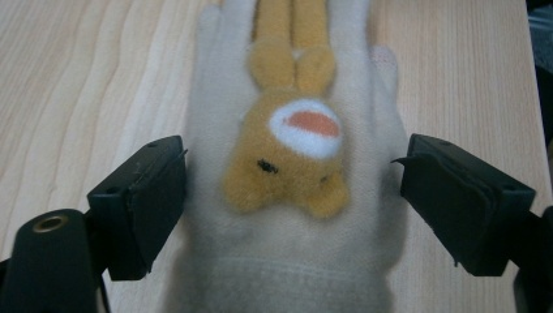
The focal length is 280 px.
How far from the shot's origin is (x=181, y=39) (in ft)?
0.530

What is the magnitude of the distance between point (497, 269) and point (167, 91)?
152 millimetres

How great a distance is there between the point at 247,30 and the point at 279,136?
6.9cm

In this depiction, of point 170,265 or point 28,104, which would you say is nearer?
point 170,265

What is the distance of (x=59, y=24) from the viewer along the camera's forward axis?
6.45 inches

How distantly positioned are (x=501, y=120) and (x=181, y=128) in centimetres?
16.6

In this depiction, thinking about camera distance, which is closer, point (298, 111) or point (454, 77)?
point (298, 111)

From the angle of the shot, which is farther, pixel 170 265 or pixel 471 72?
pixel 471 72

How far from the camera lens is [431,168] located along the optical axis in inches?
3.40

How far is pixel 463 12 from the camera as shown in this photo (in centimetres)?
17.0

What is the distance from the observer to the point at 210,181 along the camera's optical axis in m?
0.092

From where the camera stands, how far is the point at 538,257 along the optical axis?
0.062 meters

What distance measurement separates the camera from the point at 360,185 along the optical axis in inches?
3.87

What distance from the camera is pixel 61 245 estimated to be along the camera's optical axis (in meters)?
0.058

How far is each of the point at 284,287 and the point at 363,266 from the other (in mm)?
29

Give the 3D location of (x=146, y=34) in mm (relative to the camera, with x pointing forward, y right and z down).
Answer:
(162, -75, -70)

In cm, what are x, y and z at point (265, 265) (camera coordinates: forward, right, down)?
(8.3, -0.3, 3.2)

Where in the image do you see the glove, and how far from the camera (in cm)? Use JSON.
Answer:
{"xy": [294, 261], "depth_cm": 8.3}
